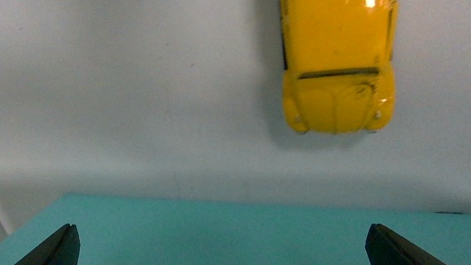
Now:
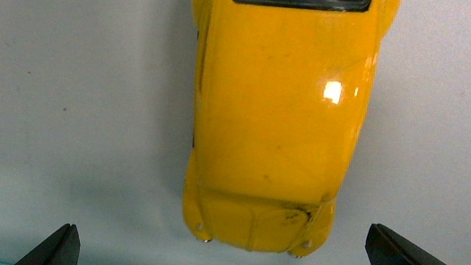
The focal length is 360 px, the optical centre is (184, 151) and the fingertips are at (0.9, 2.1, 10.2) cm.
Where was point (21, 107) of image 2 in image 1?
[162, 71]
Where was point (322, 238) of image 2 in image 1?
[388, 111]
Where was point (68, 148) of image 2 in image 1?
[196, 94]
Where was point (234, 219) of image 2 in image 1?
[321, 103]
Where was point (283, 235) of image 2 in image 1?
[358, 108]
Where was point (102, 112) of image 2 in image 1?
[218, 61]
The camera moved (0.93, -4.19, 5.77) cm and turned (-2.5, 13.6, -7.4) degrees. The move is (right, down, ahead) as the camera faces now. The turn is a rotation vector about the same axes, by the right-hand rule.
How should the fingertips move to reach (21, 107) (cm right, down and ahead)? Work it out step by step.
Same point in image 1: (162, 71)
Lens distortion: small
Corrected for the turn = (162, 71) rotated by (2.5, -13.6, 7.4) degrees = (85, 43)
Parallax in x = 85 - 21 = 64 px
Pixels from centre = 85 - 184 = -99 px
Depth = (focal length × move right - pixels from centre × move ahead) / parallax = (360 × 0.93 - (-99) × 5.77) / 64 = (334.8 - (-571.23)) / 64 = 906.03 / 64 = 14.2 cm
Right of the camera = (x - centre x) × depth / focal length = (21 - 184) × 14.2 / 360 = -6.4 cm
Down from the camera = (y - centre y) × depth / focal length = (107 - 151) × 14.2 / 360 = -1.7 cm
Offset = (right, down, depth) - fingertips = (-6.4, -1.7, 14.2) - (0.9, 2.1, 10.2) = (-7.3, -3.8, 4.0) cm
Would the fingertips close on that exact spot? no
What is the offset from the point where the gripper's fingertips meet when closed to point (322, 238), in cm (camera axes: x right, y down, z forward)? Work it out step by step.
Same point in image 1: (388, 111)
Lens distortion: small
Corrected for the turn = (388, 111) rotated by (2.5, -13.6, 7.4) degrees = (292, 119)
Parallax in y = 119 - 238 = -119 px
Pixels from centre = 119 - 151 = -32 px
Depth = (focal length × move down - pixels from centre × move ahead) / parallax = (360 × (-4.19) - (-32) × 5.77) / (-119) = (-1508.4 - (-184.64)) / (-119) = -1323.76 / (-119) = 11.1 cm
Right of the camera = (x - centre x) × depth / focal length = (322 - 184) × 11.1 / 360 = 4.3 cm
Down from the camera = (y - centre y) × depth / focal length = (238 - 151) × 11.1 / 360 = 2.7 cm
Offset = (right, down, depth) - fingertips = (4.3, 2.7, 11.1) - (0.9, 2.1, 10.2) = (3.4, 0.6, 0.9) cm
Would the fingertips close on that exact spot? maybe
